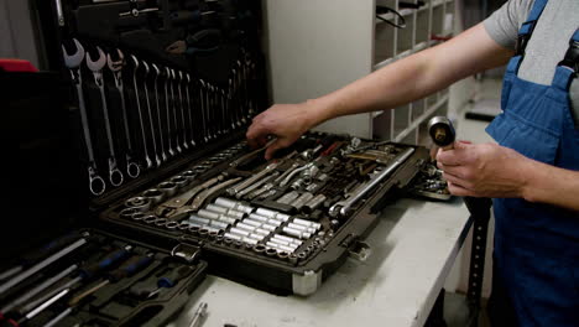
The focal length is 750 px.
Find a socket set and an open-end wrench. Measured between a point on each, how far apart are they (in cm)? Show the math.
Socket set: pixel (274, 207), depth ≈ 106.3 cm
Open-end wrench: pixel (78, 83), depth ≈ 106.9 cm
Difference in the image plane ≈ 32.8 cm
Depth difference = 106.9 − 106.3 = 0.6 cm
Straight-line distance = √(difference in the image plane² + depth difference²) = √(32.8² + 0.6²) = 32.8 cm
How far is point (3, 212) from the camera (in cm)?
91.6
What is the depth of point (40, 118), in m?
0.944
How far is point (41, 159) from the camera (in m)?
0.952
